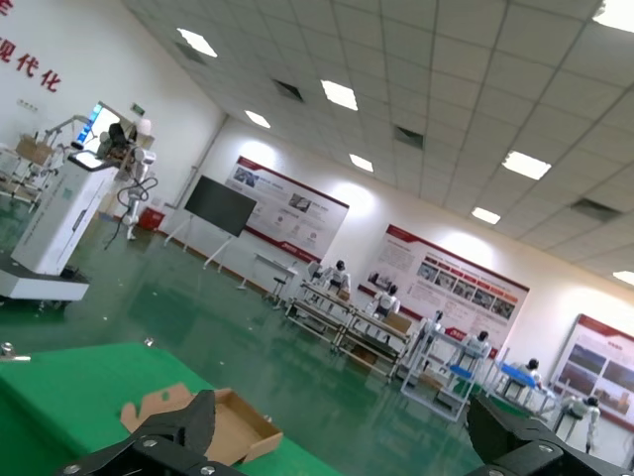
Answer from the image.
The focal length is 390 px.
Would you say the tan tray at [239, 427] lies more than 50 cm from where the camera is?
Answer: Yes
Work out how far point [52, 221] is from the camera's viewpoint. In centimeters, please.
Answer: 274.2 cm
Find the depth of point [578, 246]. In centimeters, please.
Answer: 681.8 cm
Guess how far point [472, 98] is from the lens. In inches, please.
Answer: 178.1 in
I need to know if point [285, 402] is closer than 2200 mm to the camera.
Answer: No
